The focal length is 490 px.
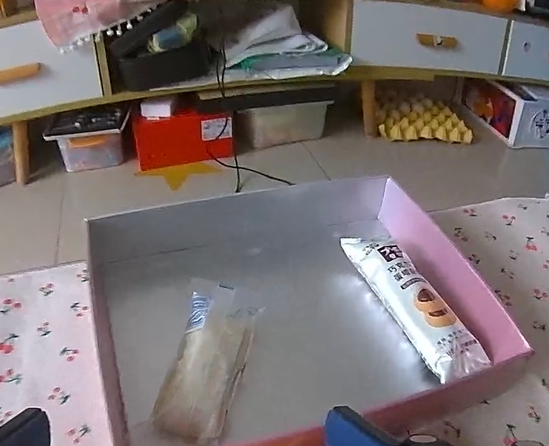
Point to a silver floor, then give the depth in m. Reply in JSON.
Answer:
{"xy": [289, 324], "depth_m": 0.326}

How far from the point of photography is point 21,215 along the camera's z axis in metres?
0.96

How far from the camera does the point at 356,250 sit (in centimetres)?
35.8

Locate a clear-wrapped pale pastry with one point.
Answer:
(208, 373)

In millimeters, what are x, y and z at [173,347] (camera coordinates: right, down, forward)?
(-64, 80, 300)

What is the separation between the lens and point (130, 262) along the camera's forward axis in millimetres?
353

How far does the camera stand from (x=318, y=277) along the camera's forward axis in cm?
36.6

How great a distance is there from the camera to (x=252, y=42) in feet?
3.38

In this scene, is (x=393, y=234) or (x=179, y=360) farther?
(x=393, y=234)

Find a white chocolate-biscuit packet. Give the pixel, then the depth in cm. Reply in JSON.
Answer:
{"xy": [420, 307], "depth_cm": 31.1}

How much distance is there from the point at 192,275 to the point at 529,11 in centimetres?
126.5

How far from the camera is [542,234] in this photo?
0.43 meters

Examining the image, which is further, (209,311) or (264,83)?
(264,83)

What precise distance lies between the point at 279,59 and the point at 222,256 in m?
0.77

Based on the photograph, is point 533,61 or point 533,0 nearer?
point 533,0

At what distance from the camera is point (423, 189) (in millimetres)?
1096

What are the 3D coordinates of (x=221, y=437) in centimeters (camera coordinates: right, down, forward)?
(-2.7, 11.8, 25.0)

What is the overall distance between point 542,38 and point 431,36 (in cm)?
39.7

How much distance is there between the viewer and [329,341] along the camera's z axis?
31.7cm

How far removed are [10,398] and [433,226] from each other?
321mm
